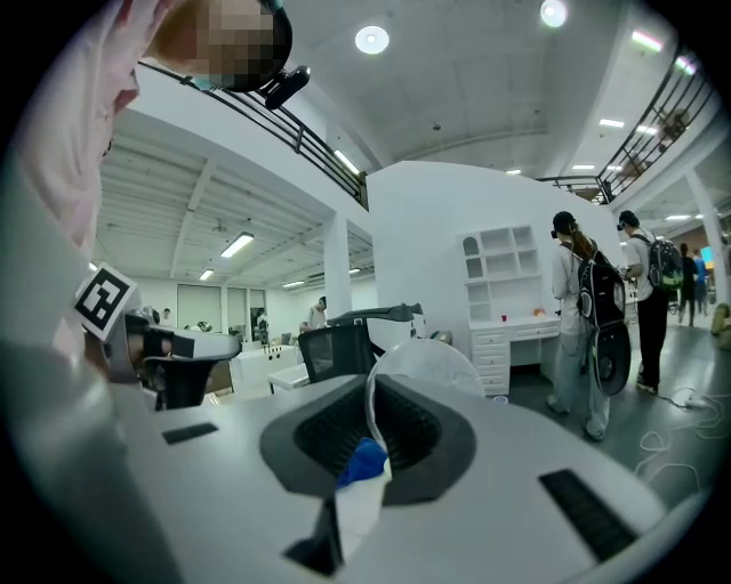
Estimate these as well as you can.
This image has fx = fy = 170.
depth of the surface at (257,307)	4711 millimetres
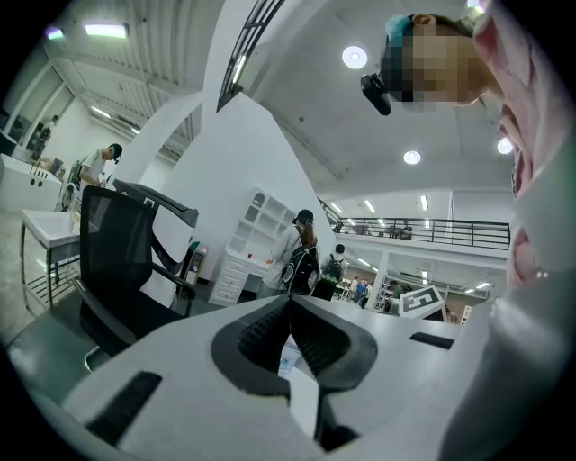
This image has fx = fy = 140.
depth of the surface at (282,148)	2592 millimetres
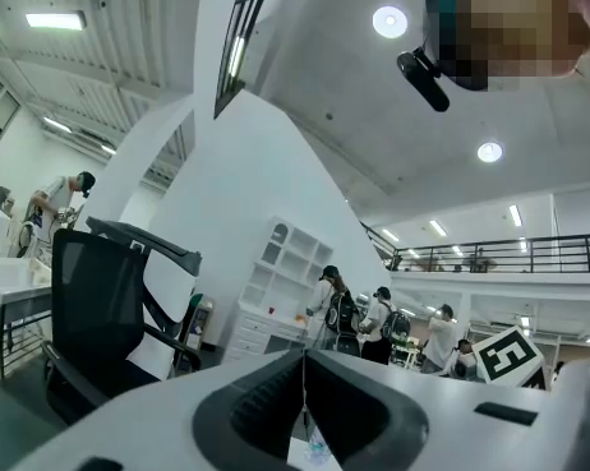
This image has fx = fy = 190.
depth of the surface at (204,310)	1499 millimetres
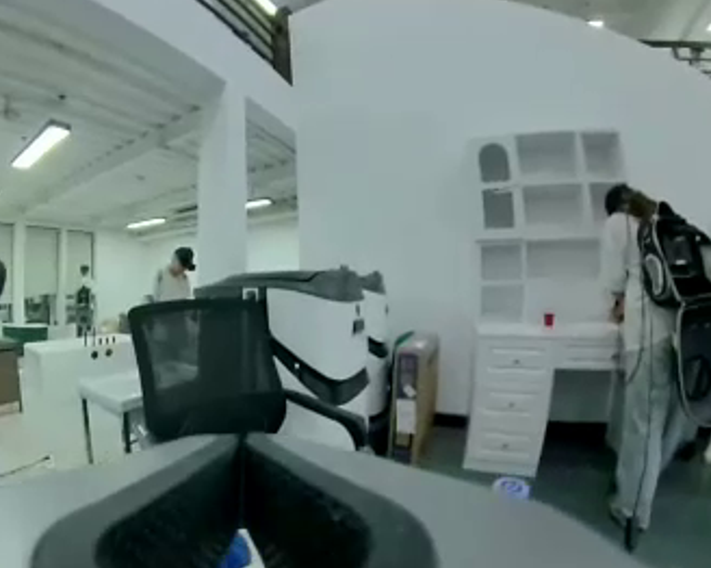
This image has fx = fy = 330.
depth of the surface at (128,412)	1159 millimetres
